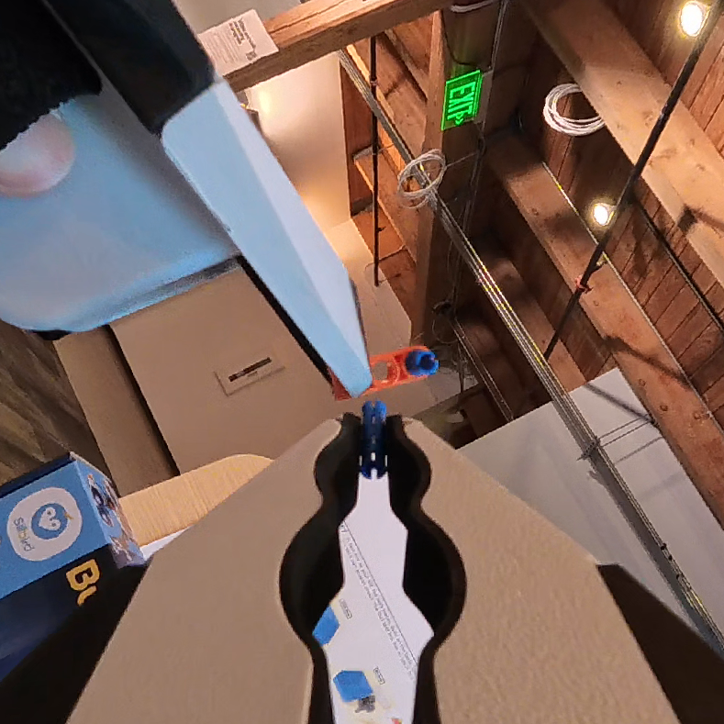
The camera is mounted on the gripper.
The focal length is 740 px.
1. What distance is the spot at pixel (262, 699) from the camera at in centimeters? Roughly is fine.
7
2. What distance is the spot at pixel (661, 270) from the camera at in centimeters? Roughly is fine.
430
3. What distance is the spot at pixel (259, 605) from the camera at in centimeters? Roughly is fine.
9
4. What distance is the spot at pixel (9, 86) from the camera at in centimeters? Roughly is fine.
13
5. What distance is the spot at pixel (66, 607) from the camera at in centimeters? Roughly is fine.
42
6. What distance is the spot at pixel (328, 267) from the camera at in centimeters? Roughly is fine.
15
